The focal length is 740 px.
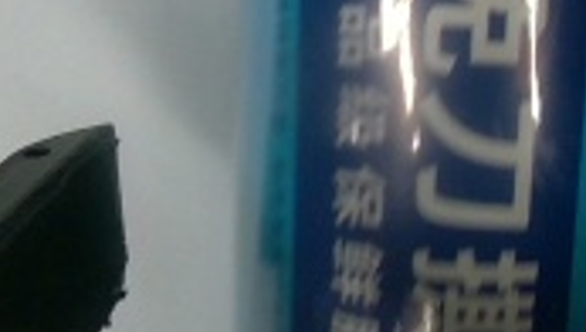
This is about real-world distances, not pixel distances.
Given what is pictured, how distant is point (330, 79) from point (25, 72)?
78 mm

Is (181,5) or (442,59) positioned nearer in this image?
(442,59)

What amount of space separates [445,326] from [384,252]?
0.035ft

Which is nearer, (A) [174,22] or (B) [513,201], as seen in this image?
(B) [513,201]

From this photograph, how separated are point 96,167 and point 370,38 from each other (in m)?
0.04

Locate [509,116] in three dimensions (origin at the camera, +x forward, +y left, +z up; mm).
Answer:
(77, -23, 5)

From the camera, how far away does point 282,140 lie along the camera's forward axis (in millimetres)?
86

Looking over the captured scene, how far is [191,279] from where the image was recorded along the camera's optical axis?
0.14m

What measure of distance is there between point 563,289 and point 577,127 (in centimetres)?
1.8

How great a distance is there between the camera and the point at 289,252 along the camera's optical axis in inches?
3.42

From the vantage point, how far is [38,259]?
0.249 feet

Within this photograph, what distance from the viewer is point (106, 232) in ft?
0.30

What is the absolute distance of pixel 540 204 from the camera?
0.259ft

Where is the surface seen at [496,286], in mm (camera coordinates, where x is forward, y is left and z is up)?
(81, -23, -13)

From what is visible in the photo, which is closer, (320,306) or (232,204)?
(320,306)

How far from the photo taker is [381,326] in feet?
0.27

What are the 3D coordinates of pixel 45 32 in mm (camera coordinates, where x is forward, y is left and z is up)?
(137, 45, 24)

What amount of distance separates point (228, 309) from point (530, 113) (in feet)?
0.28

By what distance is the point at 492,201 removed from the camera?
79 mm

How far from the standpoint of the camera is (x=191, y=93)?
0.14 meters
